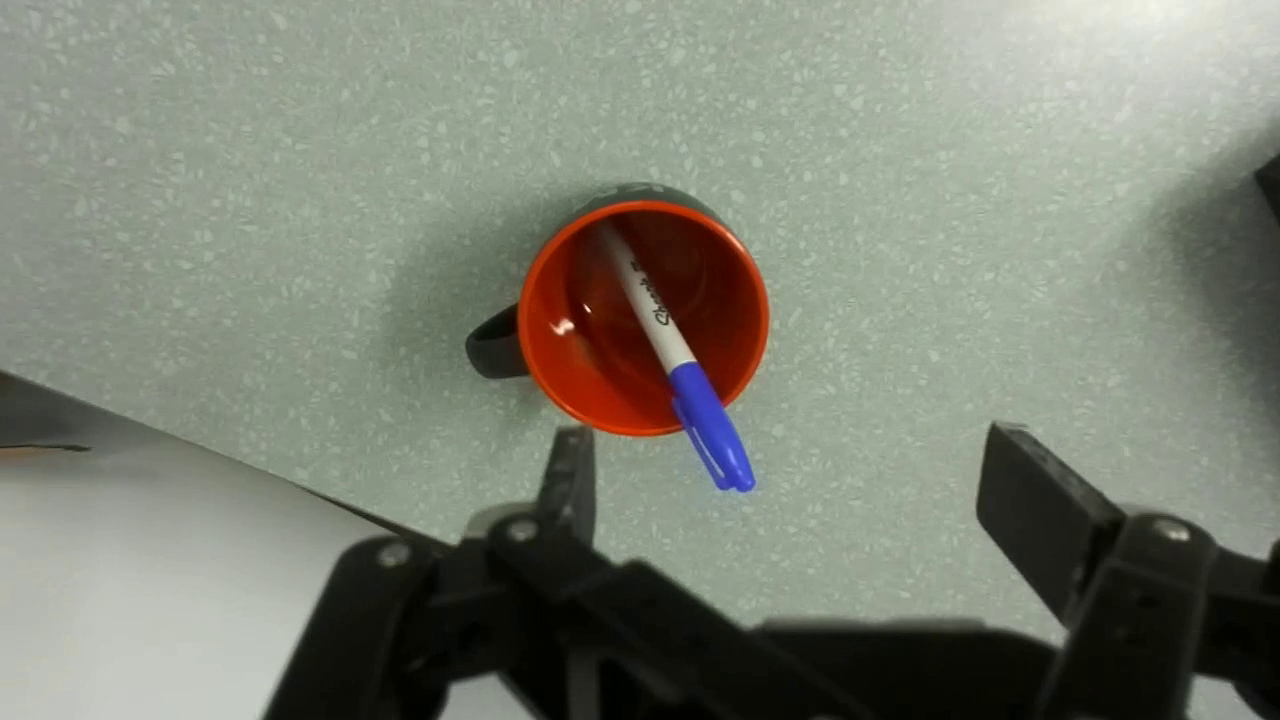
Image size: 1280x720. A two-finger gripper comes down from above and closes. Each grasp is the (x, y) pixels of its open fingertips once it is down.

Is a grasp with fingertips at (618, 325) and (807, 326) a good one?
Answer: Yes

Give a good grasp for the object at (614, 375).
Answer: [[524, 235], [764, 238]]

